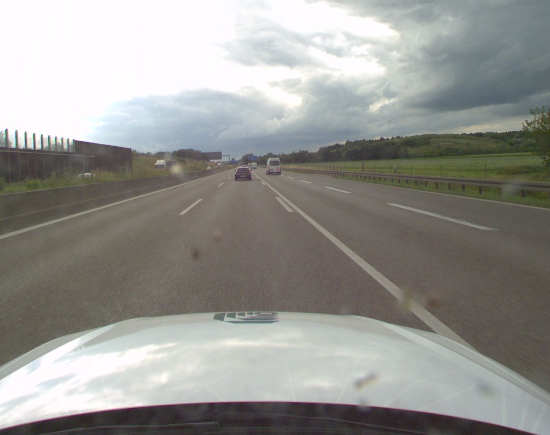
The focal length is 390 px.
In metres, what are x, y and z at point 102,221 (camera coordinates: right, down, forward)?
(-5.14, 0.11, 11.35)

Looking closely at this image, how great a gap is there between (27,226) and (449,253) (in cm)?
1046

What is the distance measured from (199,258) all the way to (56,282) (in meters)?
2.21

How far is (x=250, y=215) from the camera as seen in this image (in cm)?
1228

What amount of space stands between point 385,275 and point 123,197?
17170 millimetres

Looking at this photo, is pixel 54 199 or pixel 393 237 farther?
pixel 54 199

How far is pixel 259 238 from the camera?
8.32m

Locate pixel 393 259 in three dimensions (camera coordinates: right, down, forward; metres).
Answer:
(1.83, 0.62, 6.57)

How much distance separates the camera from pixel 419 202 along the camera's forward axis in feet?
53.0

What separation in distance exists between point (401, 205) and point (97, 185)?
12474 millimetres

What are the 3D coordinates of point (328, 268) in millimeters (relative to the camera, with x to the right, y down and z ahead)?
(757, 711, 6091)

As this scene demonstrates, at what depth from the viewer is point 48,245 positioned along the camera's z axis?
25.8 ft

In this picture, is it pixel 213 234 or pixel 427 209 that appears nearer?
pixel 213 234

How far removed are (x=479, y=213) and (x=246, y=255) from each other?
8.19m

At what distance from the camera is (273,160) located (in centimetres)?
6040

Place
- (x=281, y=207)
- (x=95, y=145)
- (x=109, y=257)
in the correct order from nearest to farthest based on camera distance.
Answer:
1. (x=109, y=257)
2. (x=281, y=207)
3. (x=95, y=145)

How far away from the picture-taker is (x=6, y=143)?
138 ft

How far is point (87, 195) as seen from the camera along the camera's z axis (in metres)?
15.5

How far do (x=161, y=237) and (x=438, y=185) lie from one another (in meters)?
17.5

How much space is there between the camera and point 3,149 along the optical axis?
135ft

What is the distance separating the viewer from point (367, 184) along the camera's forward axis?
28918mm

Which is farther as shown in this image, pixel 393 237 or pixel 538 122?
pixel 538 122

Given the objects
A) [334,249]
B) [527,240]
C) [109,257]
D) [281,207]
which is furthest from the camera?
[281,207]
